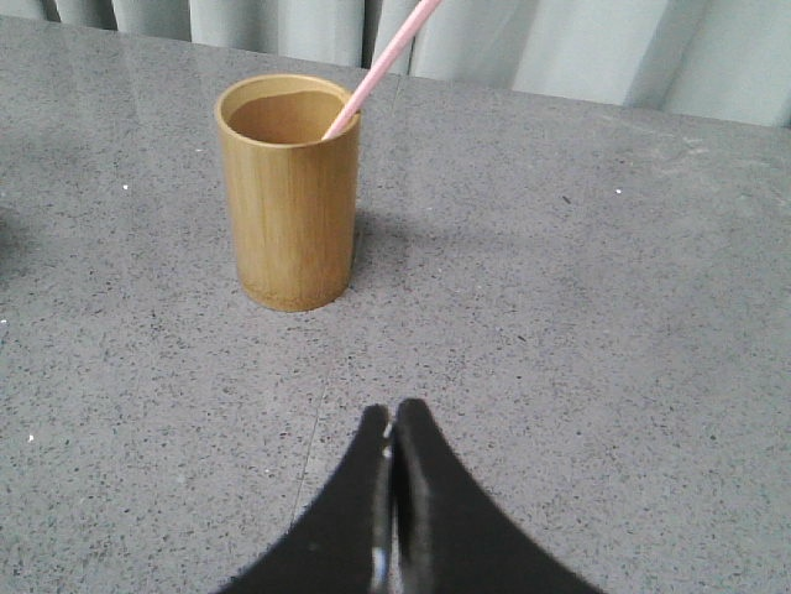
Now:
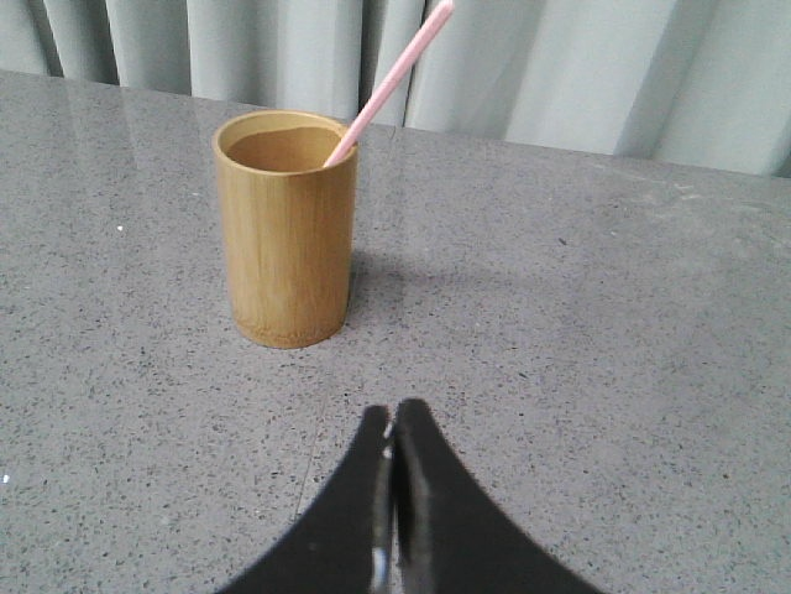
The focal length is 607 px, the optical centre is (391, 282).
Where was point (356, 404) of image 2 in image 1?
[360, 366]
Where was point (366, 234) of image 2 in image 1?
[370, 192]
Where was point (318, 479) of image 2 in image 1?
[324, 440]
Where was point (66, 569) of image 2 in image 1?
[90, 524]
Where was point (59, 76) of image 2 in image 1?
[56, 21]
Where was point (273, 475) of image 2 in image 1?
[282, 436]
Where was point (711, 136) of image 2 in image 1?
[723, 86]
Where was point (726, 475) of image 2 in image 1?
[713, 437]
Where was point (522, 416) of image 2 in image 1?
[519, 379]
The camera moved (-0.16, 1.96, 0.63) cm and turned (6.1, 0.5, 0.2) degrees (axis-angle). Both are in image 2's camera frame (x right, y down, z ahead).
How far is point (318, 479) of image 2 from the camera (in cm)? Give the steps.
Match in image 1: (324, 440)
Lens distortion: small
Without the rotation = (324, 440) rotated by (-6.1, -0.5, -0.2) degrees = (317, 512)
Parallax in y = 512 - 479 = 33 px
Pixels from centre = 512 - 282 = 230 px
Depth = (focal length · move down - pixels from centre · move ahead) / parallax = (607 · 1.96 - 230 · 0.63) / 33 = (1189.72 - 144.9) / 33 = 1044.82 / 33 = 31.7 cm
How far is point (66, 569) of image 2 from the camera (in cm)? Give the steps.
Match in image 1: (90, 524)
Lens distortion: small
Without the rotation = (90, 524) rotated by (-6.1, -0.5, -0.2) degrees = (69, 605)
Parallax in y = 605 - 569 = 36 px
Pixels from centre = 605 - 282 = 323 px
Depth = (focal length · move down - pixels from centre · move ahead) / parallax = (607 · 1.96 - 323 · 0.63) / 36 = (1189.72 - 203.49) / 36 = 986.23 / 36 = 27.4 cm
